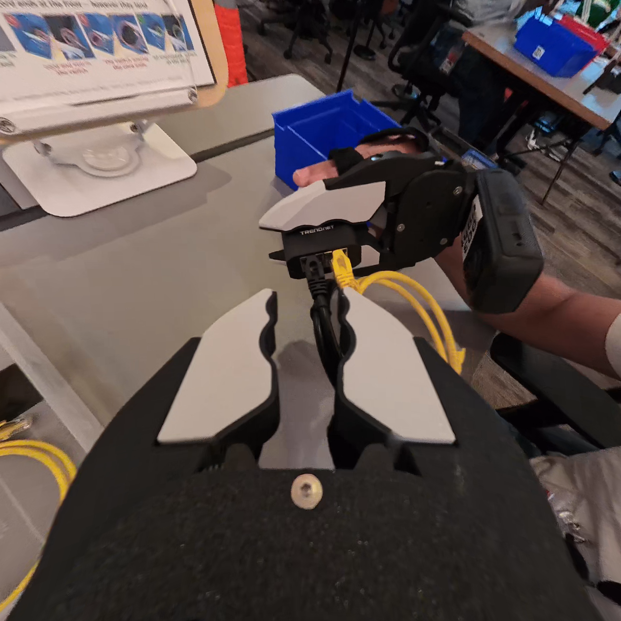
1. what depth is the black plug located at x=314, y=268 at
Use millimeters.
170mm.
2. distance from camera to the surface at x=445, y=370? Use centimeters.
8.0cm.
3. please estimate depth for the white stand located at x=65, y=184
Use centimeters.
37.7cm.
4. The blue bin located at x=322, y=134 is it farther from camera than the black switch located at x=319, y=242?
Yes.
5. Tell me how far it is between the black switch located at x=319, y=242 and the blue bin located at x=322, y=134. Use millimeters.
457mm.
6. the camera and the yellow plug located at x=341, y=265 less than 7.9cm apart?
No.
